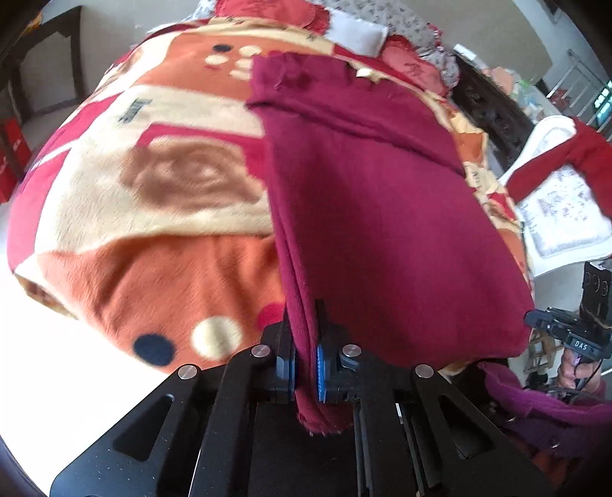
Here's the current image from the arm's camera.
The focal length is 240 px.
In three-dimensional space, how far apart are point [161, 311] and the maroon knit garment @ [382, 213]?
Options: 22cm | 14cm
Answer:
22cm
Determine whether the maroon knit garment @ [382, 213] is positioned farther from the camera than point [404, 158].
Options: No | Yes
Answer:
No
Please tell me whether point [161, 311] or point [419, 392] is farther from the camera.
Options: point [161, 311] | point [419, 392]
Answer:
point [161, 311]
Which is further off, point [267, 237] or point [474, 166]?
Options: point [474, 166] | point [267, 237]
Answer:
point [474, 166]
